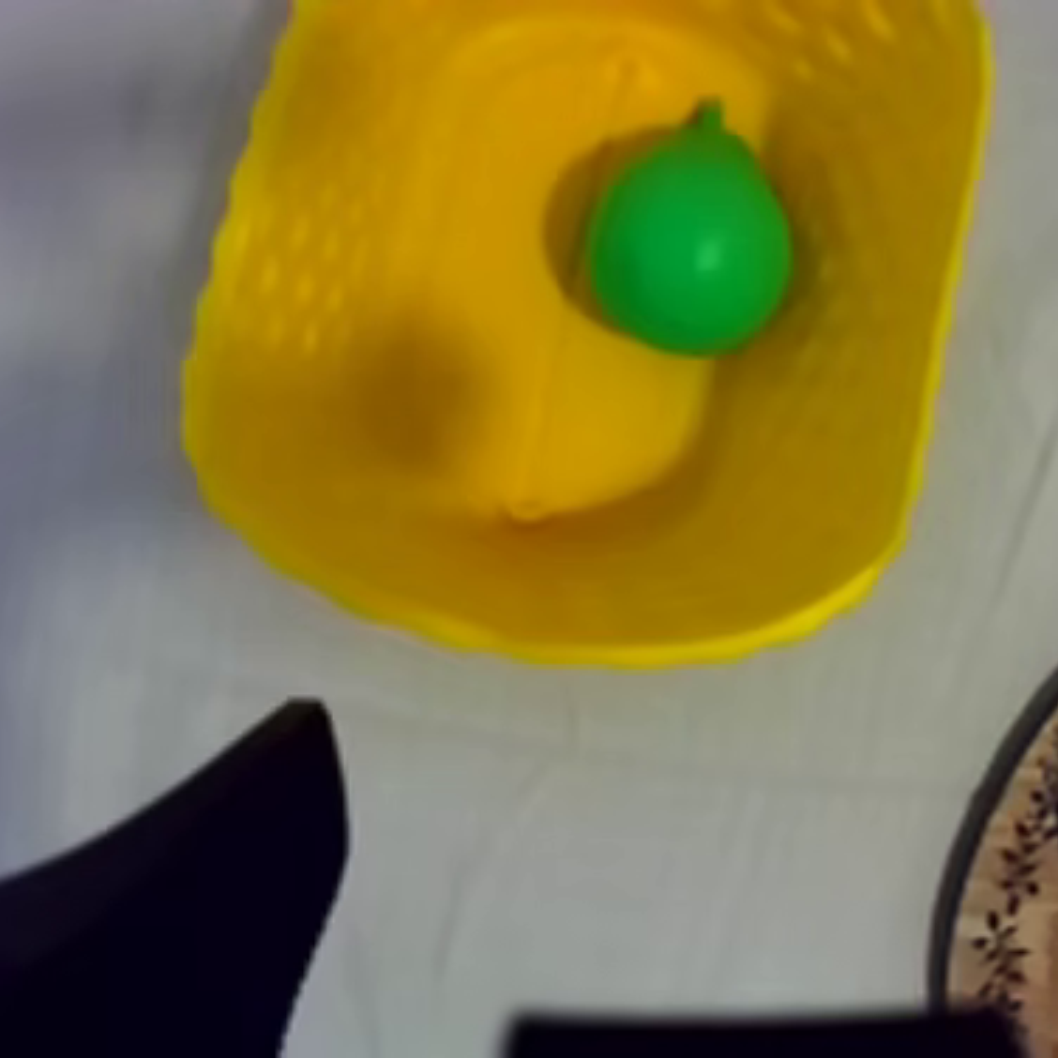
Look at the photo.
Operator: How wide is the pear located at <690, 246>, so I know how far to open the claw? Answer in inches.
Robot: 2.6 inches.
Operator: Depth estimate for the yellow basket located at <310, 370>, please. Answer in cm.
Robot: 31.8 centimetres.
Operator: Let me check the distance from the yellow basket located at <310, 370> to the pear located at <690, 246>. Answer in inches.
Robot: 4.8 inches.
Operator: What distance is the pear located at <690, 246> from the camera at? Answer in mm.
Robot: 322 millimetres.
